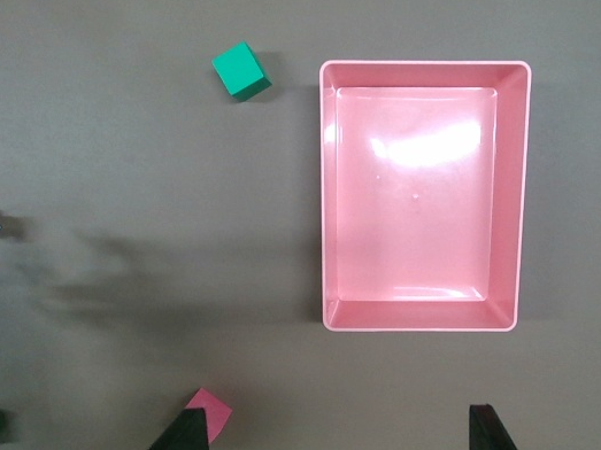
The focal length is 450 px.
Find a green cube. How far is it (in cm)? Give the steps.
Location: (244, 77)
Opposite edges: (223, 83), (258, 63)
Size in pixels = √((258 − 223)² + (83 − 63)²) = 40 px
Real size ≈ 5.0 cm
Depth = focal length × real size ÷ size in pixels = 450 × 5.0 ÷ 40 = 56.2 cm
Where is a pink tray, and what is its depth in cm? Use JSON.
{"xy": [425, 137], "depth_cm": 60.8}
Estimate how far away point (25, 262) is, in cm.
64.4
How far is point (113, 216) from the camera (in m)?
0.631
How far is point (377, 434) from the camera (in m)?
0.689
